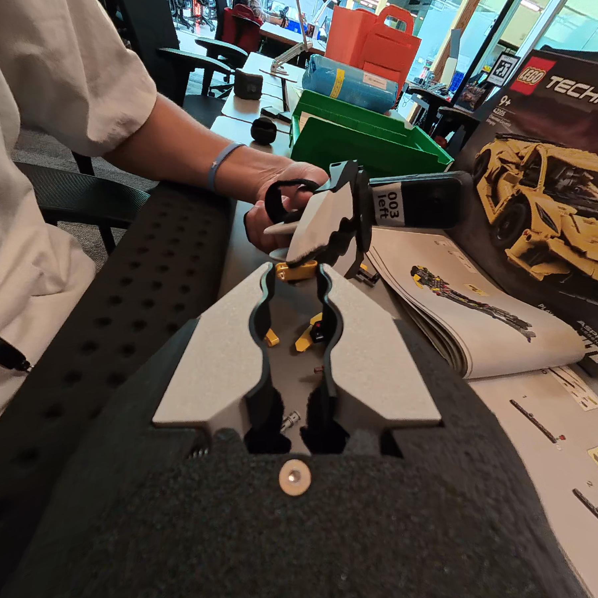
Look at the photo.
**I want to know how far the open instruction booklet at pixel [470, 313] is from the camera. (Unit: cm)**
31.0 centimeters

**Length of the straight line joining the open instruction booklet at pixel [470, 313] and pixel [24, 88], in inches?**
19.4 inches

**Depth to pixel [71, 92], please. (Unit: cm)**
24.0 centimeters

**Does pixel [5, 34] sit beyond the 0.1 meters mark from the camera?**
Yes

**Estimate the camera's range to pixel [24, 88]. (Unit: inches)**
9.1 inches

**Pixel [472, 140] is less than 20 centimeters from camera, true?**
No

